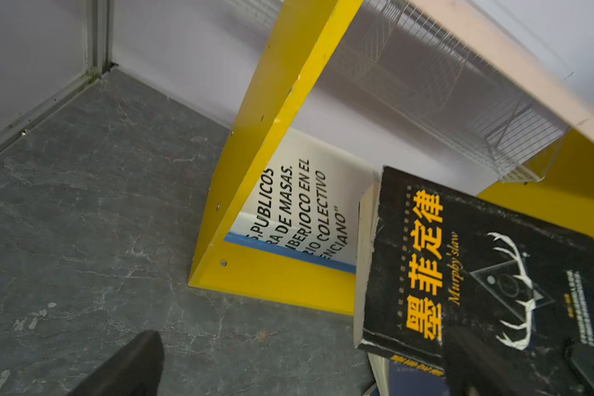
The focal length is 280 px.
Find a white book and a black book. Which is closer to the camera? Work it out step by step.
White book: pixel (298, 215), depth ≈ 32.3 cm
Black book: pixel (459, 261), depth ≈ 22.7 cm
Compare the depths: 22.7 < 32.3
Closer: black book
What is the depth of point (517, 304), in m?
0.221
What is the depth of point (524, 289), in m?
0.227
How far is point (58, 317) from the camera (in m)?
0.318
